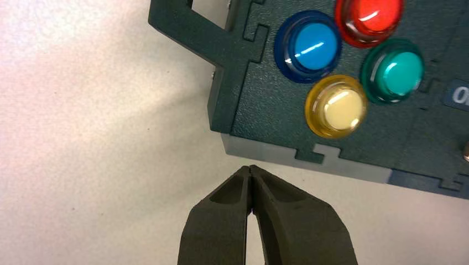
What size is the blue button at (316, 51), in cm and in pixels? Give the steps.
Physical size: about 2.2 cm
Endpoints: (316, 23), (316, 69)
Size in pixels = 69 - 23 = 46 px
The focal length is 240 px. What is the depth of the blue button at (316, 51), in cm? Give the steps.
Distance from the camera = focal length * physical size / size in pixels = 240 * 2.2 / 46 = 11.5 cm
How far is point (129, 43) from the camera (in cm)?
18.6
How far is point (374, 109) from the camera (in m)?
0.134
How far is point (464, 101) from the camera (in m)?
0.137
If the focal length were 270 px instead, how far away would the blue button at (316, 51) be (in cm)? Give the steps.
Distance from the camera = focal length * physical size / size in pixels = 270 * 2.2 / 46 = 12.9 cm
